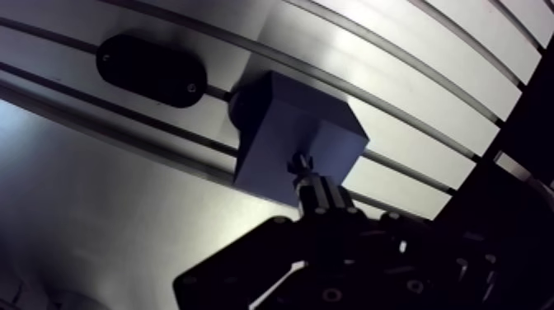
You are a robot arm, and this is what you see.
Q: Checking: how far is pixel 110,195 from my camera right now? Answer in millimeters. Answer in a sentence.
A: It's roughly 316 millimeters from the lens.
Q: Checking: how far is pixel 157,174 from my camera right now? Answer in millimeters. Answer in a sentence.
A: It's roughly 300 millimeters from the lens.
Q: Checking: how far is pixel 507,106 from my camera right now? Answer in millimeters. Answer in a sentence.
A: It's roughly 269 millimeters from the lens.
Q: Checking: how far is pixel 365,202 from my camera right now? Answer in millimeters. Answer in a sentence.
A: It's roughly 334 millimeters from the lens.
